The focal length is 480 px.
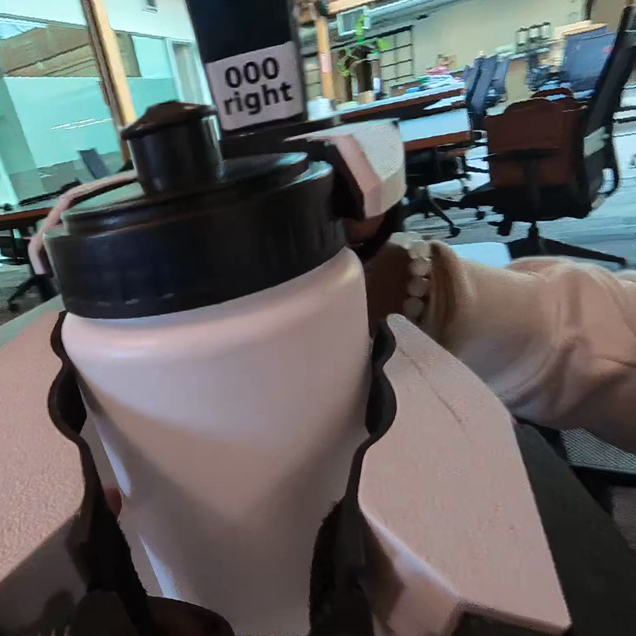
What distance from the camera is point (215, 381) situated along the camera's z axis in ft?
0.29

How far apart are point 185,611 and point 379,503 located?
0.07m

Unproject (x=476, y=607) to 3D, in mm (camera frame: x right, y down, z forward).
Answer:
(19, 36, 62)

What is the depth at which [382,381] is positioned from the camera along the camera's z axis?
104 mm

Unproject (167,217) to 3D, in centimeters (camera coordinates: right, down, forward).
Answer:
(-2.7, -1.7, 8.0)

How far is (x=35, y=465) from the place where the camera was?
0.07 metres

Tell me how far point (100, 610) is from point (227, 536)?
53 millimetres

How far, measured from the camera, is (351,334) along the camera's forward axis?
0.339 feet

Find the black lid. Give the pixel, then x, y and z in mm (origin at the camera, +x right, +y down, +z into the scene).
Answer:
[194, 250], at (-22, -12, 82)

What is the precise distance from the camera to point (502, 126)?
2.06 m

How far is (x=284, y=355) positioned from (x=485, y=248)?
0.67 m

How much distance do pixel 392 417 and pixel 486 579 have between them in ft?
0.10

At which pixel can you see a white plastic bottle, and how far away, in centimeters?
[212,397], 8.9 centimeters

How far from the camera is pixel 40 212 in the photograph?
2203mm

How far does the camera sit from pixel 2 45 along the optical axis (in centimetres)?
461.6

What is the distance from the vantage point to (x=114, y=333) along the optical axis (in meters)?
0.09
